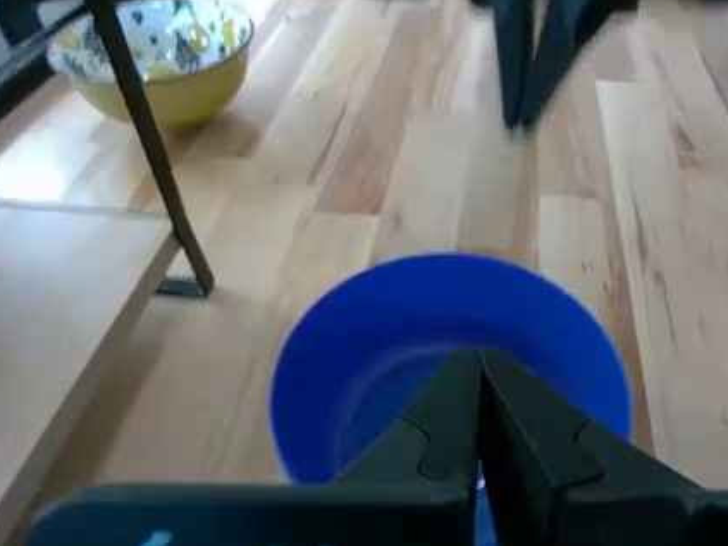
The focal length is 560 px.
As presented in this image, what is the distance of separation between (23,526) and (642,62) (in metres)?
0.475

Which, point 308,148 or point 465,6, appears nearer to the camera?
point 308,148

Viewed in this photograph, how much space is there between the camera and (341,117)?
15.35 inches

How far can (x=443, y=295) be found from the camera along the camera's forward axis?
0.762 ft

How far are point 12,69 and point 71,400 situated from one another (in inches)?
13.28

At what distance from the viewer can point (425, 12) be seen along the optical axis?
19.94 inches

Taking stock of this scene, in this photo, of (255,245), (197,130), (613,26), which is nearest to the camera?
(255,245)

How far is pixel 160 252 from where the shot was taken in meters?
0.244

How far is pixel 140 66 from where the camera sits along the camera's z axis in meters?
0.411

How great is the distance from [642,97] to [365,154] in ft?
0.688

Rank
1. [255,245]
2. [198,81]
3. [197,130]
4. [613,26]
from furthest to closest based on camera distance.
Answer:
[613,26]
[197,130]
[198,81]
[255,245]

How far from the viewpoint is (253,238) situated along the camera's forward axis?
12.22 inches

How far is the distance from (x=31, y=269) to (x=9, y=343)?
3.9 cm

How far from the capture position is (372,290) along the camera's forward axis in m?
0.227

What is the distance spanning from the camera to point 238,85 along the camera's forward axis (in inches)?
14.83

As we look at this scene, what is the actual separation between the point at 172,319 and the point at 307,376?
0.094 metres

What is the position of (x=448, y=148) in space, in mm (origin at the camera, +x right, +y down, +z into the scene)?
(55, -80, 357)

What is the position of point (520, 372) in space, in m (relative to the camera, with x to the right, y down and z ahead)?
(0.026, 0.016, 0.089)

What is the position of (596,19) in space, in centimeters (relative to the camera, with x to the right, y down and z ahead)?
(9.3, -10.2, 21.3)

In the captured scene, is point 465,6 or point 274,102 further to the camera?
point 465,6

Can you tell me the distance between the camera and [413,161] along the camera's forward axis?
1.149ft

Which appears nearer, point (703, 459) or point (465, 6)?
point (703, 459)

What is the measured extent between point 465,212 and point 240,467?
17.7 cm
